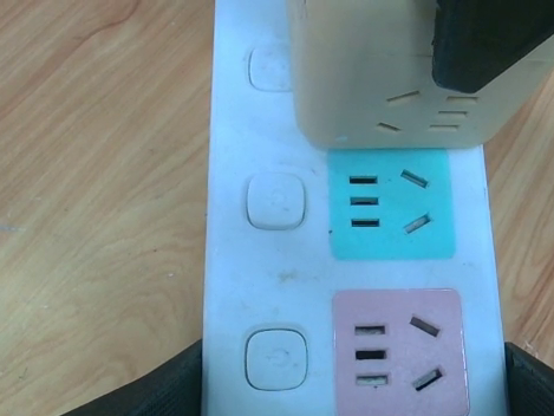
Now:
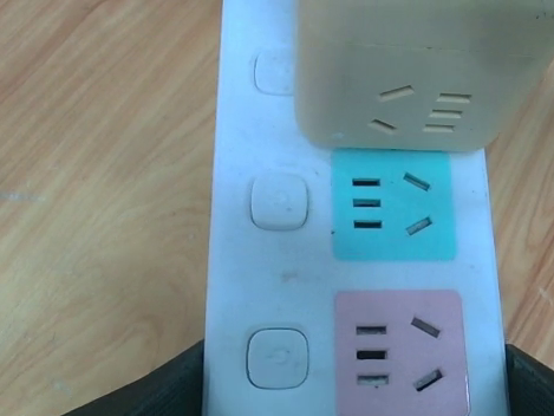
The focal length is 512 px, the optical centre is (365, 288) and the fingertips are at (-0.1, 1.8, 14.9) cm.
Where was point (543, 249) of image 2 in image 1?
[531, 300]
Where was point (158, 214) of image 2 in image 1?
[139, 250]
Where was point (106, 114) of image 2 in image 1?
[93, 145]
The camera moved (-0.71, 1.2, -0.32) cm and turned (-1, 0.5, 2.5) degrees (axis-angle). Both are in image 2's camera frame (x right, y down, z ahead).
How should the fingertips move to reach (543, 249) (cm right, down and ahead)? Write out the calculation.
Same point in image 1: (531, 300)
Lens distortion: small
Corrected for the turn = (531, 300) rotated by (1, -0.5, -2.5) degrees = (526, 284)
Parallax in y = 284 - 249 = 35 px
Pixels from centre = 284 - 288 = -4 px
Depth = (focal length × move down - pixels from centre × move ahead) / parallax = (512 × 1.2 - (-4) × (-0.32)) / 35 = (614.4 - 1.28) / 35 = 613.12 / 35 = 17.5 cm
Right of the camera = (x - centre x) × depth / focal length = (543 - 365) × 17.5 / 512 = 6.1 cm
Down from the camera = (y - centre y) × depth / focal length = (249 - 288) × 17.5 / 512 = -1.3 cm
Offset = (right, down, depth) - fingertips = (6.1, -1.3, 17.5) - (-0.1, 1.8, 14.9) = (6.2, -3.1, 2.6) cm
Between the fingers? no
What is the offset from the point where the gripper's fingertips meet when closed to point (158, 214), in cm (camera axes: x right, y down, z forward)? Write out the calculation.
Same point in image 1: (139, 250)
Lens distortion: small
Corrected for the turn = (139, 250) rotated by (1, -0.5, -2.5) degrees = (132, 251)
Parallax in y = 251 - 214 = 37 px
Pixels from centre = 251 - 288 = -37 px
Depth = (focal length × move down - pixels from centre × move ahead) / parallax = (512 × 1.2 - (-37) × (-0.32)) / 37 = (614.4 - 11.84) / 37 = 602.56 / 37 = 16.3 cm
Right of the camera = (x - centre x) × depth / focal length = (158 - 365) × 16.3 / 512 = -6.6 cm
Down from the camera = (y - centre y) × depth / focal length = (214 - 288) × 16.3 / 512 = -2.4 cm
Offset = (right, down, depth) - fingertips = (-6.6, -2.4, 16.3) - (-0.1, 1.8, 14.9) = (-6.5, -4.2, 1.4) cm
Between the fingers? no
